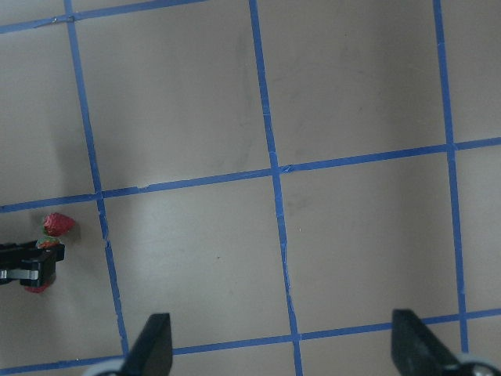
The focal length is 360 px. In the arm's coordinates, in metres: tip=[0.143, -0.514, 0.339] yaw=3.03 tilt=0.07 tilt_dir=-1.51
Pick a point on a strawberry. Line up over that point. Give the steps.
Strawberry: pixel (58, 223)
Where the gripper would land: (266, 222)
Error right in the image: about -0.276 m
Error up in the image: about 0.006 m
Image right, in the arm's axes = (cos(yaw), sin(yaw)) = (cos(3.03), sin(3.03)) = (-0.994, 0.111)
Image up, in the arm's axes = (-sin(yaw), cos(yaw)) = (-0.111, -0.994)
Move = error right * image right + error up * image up = -0.276 * (-0.994, 0.111) + 0.006 * (-0.111, -0.994) = (0.274, -0.037) m
Target = tip + move = (0.143, -0.514) + (0.274, -0.037) = (0.417, -0.551) m
Length of the move = sqrt(0.274^2 + (-0.037)^2) = 0.276 m
Lined up already (within 0.02 m)? 0.276 >= 0.02, so no
